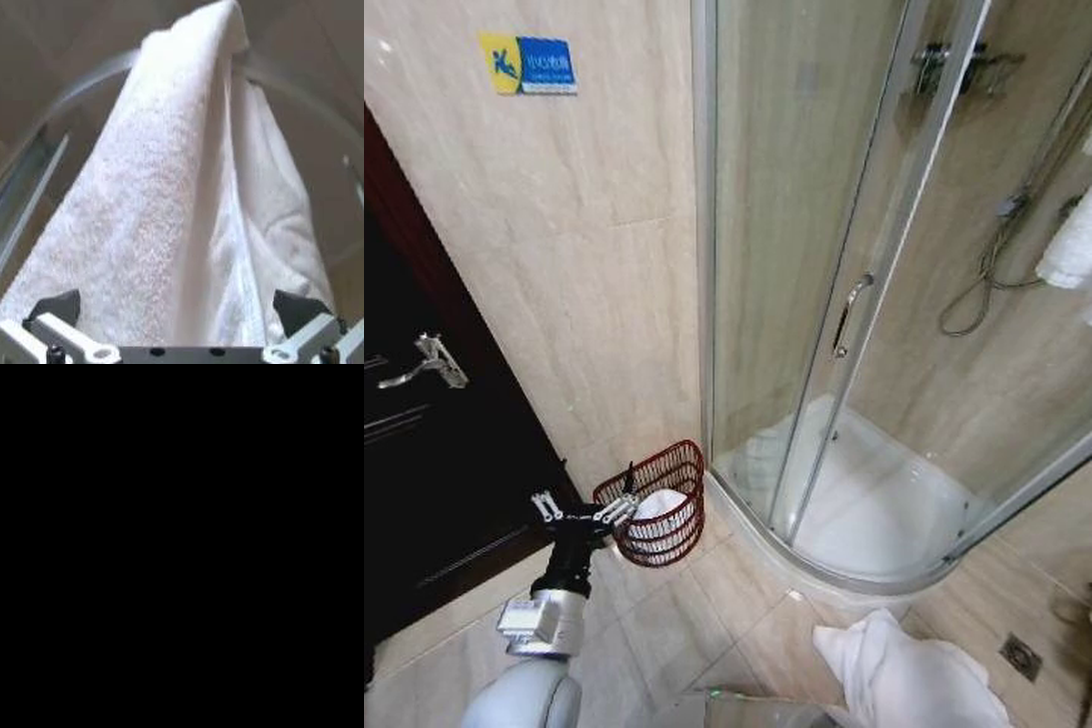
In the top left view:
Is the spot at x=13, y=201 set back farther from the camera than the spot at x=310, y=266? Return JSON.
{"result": true}
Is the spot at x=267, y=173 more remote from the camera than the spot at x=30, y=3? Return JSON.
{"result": false}
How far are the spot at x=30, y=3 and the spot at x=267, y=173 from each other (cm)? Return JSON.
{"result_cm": 87.4}
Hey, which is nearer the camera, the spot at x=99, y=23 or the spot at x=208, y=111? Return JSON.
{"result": "spot at x=208, y=111"}
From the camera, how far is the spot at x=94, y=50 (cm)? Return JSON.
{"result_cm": 111.5}
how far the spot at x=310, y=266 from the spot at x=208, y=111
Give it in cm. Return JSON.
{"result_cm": 13.5}
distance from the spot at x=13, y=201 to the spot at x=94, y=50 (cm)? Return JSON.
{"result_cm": 57.7}
